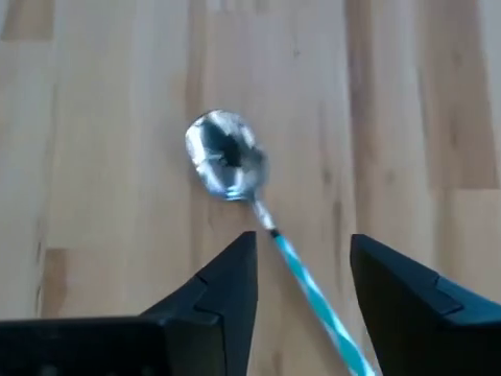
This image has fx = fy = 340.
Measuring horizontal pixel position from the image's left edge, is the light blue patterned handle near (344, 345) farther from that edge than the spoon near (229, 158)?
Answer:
yes
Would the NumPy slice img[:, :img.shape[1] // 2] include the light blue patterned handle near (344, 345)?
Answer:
no
